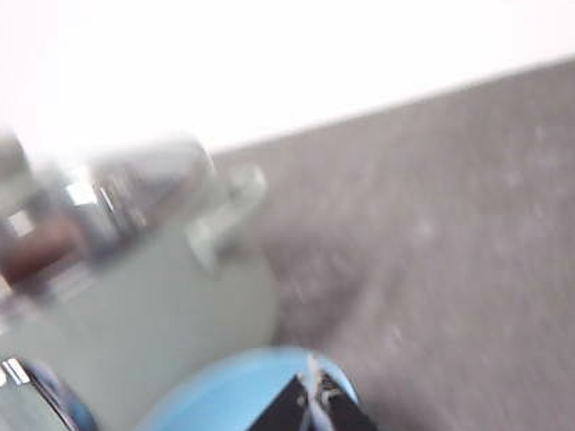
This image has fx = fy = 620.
[request] how far is the blue plate @ (201, 419) in front of gripper along the direction its pointing
Use m. Roughly is fine.
[reply] 0.17 m ahead.
[request] Which direction and how far sideways to align the fingertips with the blue plate @ (201, 419) in m? Roughly is fine.
[reply] Just about 0.06 m left.
[request] Which way in the onboard image, up or down, gets the tool pointing at the blue plate @ (201, 419)?
[reply] Should be down.
